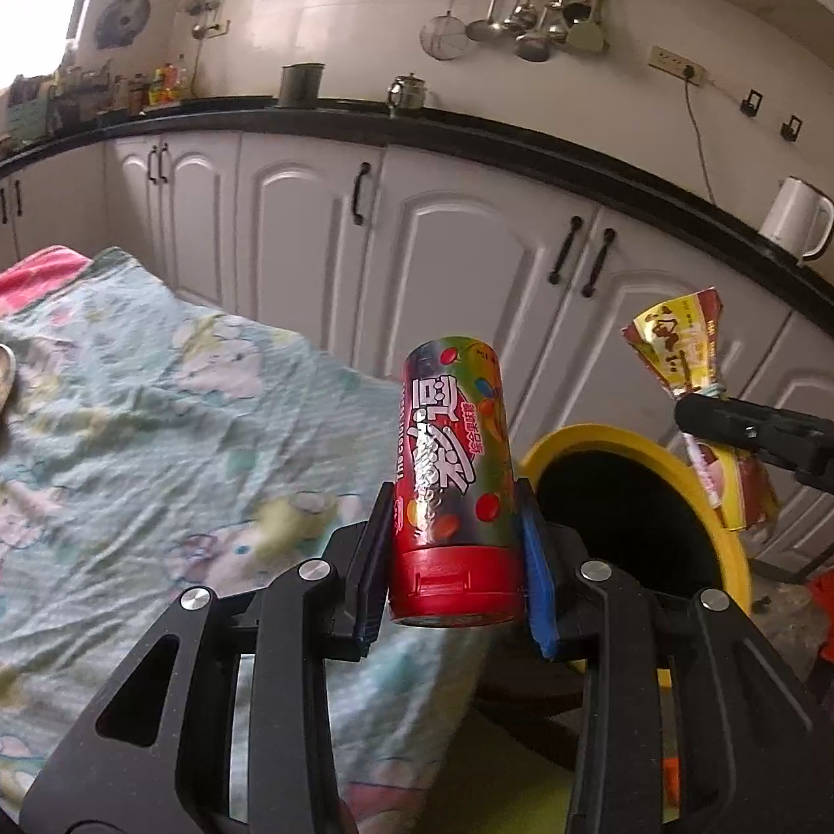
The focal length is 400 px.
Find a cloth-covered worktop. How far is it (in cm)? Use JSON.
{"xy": [124, 410], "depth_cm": 21.4}
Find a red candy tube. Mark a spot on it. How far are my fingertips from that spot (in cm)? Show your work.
Where the fingertips would meet: at (449, 506), depth ≈ 13.1 cm
Red candy tube: at (454, 482), depth ≈ 9.8 cm
Forward = object depth - fingertip depth = 9.8 - 13.1 = -3.3 cm
Right of the fingertips ≈ 0.1 cm
Down from the fingertips ≈ -1.5 cm
Distance = √(forward² + right² + down²) = √((-3.3)² + 0.1² + (-1.5)²) = 3.6 cm
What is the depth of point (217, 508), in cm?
19.7
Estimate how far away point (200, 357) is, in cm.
28.1
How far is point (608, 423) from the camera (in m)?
0.78
